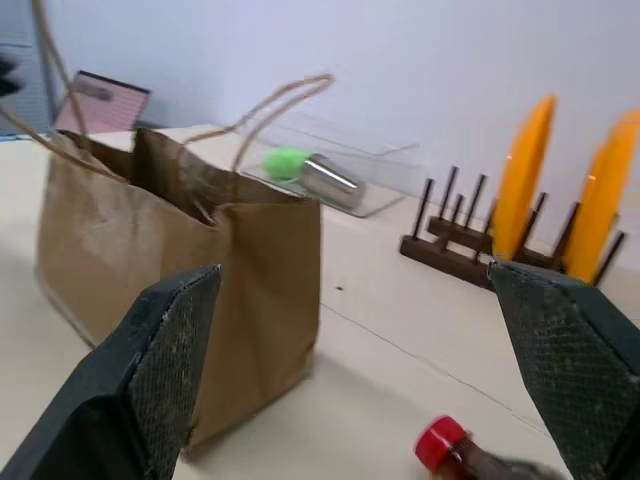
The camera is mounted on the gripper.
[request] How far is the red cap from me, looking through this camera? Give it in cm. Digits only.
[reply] 21.2
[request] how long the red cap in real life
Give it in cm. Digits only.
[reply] 2.9
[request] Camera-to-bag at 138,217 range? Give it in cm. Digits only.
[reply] 21.4
